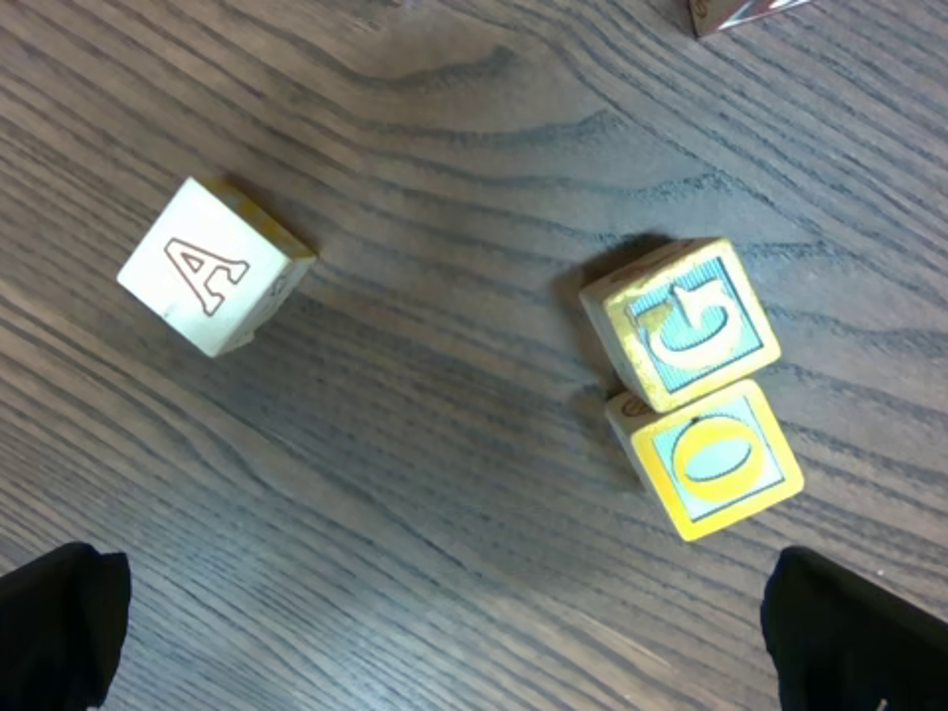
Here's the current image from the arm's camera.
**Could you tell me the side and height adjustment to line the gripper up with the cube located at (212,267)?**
Left: 0.046 meters; up: 0.026 meters

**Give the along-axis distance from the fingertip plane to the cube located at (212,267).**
0.068 meters

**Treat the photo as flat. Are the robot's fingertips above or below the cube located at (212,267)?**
Below

